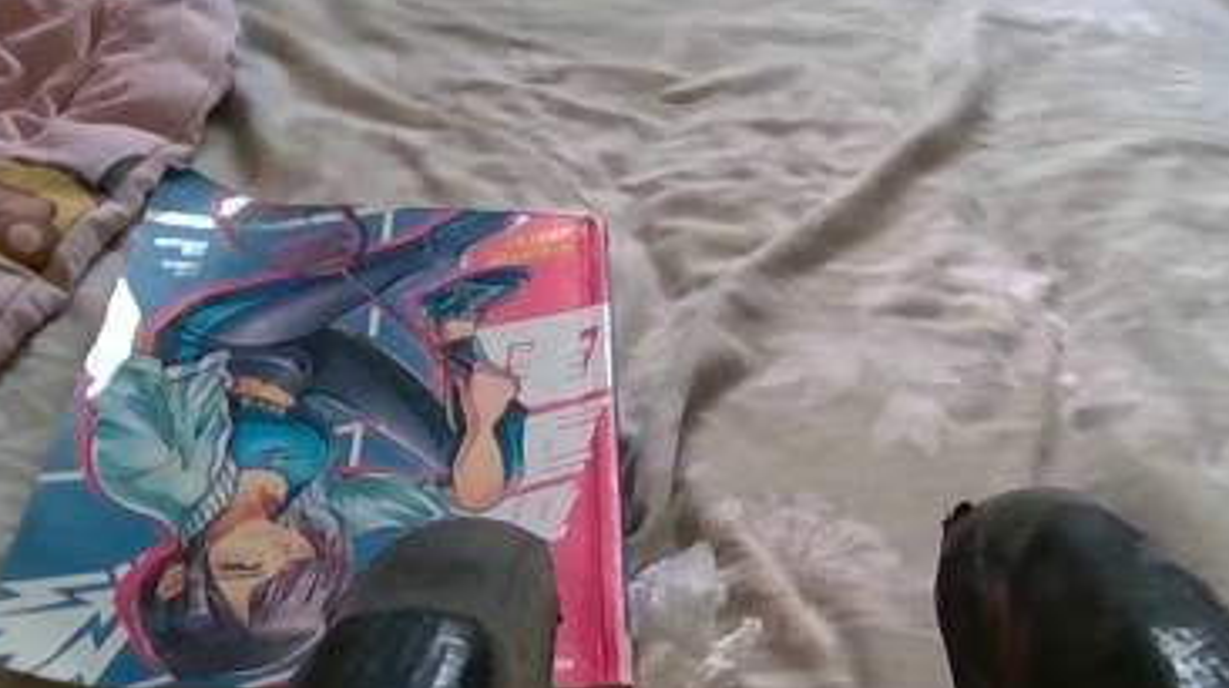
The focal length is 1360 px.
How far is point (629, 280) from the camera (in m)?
0.446
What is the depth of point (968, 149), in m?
0.543
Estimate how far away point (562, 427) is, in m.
0.371
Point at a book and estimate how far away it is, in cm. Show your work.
Position in the image: (310, 384)
Edge pixels: (48, 455), (615, 437)
Apparent size = √((615 − 48)² + (455 − 437)²) = 567 px
Actual size ≈ 14.3 cm
Depth = focal length × actual size / apparent size = 1360 × 14.3 / 567 = 34.3 cm
